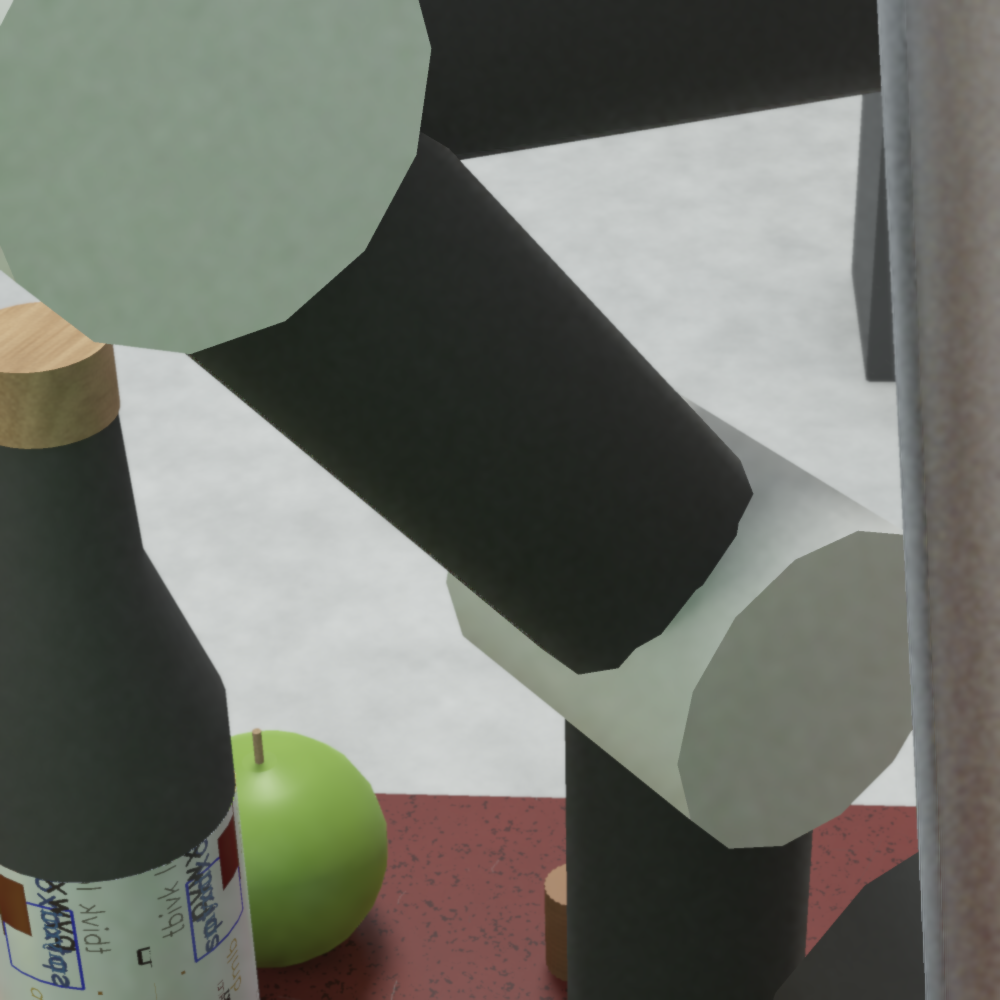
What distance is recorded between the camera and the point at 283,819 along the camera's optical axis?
611mm

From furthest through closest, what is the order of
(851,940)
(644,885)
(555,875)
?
(555,875) → (644,885) → (851,940)

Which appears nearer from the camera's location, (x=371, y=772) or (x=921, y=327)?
(x=921, y=327)

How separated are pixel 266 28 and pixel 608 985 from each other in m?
0.251

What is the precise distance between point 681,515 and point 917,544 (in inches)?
6.01

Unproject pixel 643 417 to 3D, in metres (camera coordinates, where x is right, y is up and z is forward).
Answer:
(0.024, 0.014, 0.397)

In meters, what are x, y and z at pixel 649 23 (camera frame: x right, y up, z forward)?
(0.024, 0.077, 0.382)

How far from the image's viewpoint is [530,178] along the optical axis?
263.0 cm

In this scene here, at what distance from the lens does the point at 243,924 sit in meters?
0.541

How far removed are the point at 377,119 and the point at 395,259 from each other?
0.031 m

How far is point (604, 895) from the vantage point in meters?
0.474

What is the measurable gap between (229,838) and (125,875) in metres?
0.029

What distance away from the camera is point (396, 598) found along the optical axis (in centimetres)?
193.5

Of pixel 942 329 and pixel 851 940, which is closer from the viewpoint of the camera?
pixel 942 329

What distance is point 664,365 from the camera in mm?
2259

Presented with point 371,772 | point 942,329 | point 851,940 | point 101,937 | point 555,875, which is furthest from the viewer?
point 371,772

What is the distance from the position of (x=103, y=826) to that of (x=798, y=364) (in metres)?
1.809

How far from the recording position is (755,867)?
18.27 inches

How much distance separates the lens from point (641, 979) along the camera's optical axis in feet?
1.572

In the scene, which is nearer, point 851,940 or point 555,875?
point 851,940

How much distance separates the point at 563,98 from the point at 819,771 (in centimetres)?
14.3

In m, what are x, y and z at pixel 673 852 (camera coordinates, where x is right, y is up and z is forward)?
(0.034, -0.069, 0.459)

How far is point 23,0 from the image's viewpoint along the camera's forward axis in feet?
0.915
